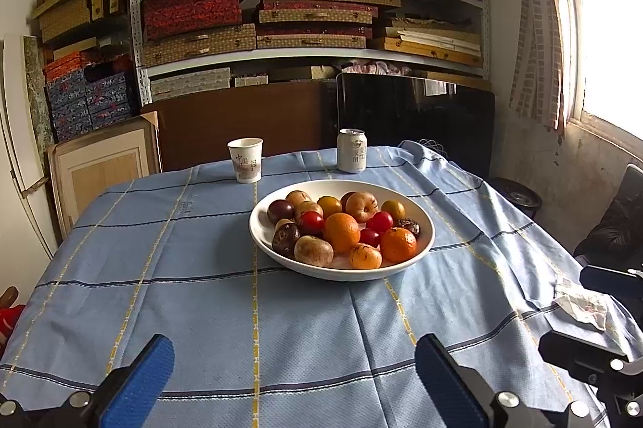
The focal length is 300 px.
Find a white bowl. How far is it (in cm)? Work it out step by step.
Position in the image: (262, 230)
Edge pixels: (249, 225), (433, 236)
Size in the image = sqrt((433 - 249)^2 + (236 - 225)^2) = 184 px
True size ≈ 25.0 cm
Distance = focal length * true size / size in the image = 300 * 25.0 / 184 = 40.8 cm
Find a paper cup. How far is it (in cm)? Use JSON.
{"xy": [245, 152], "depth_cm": 56.3}
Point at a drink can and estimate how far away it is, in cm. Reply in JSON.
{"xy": [352, 141], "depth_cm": 58.5}
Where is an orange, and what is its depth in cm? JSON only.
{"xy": [341, 230], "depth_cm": 34.6}
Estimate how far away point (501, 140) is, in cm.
136.3
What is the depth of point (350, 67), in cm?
127.6
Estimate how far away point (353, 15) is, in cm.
103.7
